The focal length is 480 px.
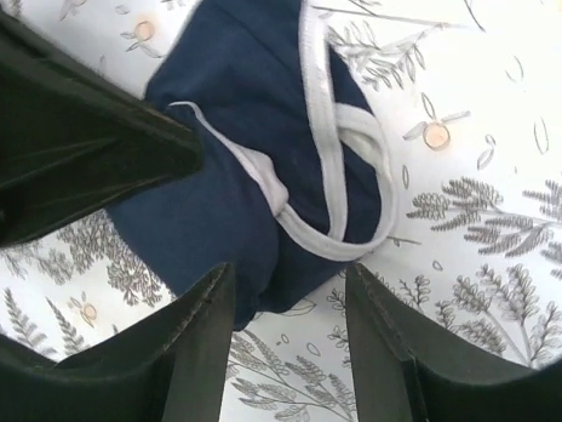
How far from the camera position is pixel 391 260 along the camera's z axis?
0.185 metres

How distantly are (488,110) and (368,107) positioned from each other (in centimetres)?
4.2

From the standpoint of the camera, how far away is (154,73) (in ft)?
0.661

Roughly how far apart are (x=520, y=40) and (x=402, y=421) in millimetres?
139

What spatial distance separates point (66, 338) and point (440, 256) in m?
0.196

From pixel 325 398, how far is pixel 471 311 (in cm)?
7.4

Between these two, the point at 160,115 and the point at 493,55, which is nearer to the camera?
the point at 493,55

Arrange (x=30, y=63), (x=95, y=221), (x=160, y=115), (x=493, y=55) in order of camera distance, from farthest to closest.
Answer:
1. (x=95, y=221)
2. (x=160, y=115)
3. (x=493, y=55)
4. (x=30, y=63)

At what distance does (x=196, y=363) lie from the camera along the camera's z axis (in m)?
0.092

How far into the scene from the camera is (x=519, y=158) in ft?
0.536

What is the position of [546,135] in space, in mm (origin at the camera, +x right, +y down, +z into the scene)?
(91, -26, 159)

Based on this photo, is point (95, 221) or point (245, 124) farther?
point (95, 221)

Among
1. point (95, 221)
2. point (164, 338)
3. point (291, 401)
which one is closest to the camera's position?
point (164, 338)

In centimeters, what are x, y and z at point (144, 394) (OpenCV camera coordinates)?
(-1.8, 2.4, 6.2)

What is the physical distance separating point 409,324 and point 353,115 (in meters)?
0.100

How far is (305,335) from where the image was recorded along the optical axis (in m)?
0.203

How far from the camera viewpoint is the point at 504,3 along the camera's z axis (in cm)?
15.8

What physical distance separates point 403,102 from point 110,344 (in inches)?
5.24

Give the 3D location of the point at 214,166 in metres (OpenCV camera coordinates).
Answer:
(-0.026, -0.017, 0.188)

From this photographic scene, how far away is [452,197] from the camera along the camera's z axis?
0.568 ft

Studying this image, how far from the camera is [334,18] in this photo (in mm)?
178

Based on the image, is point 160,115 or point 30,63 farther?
point 160,115

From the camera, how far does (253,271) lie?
0.176 m
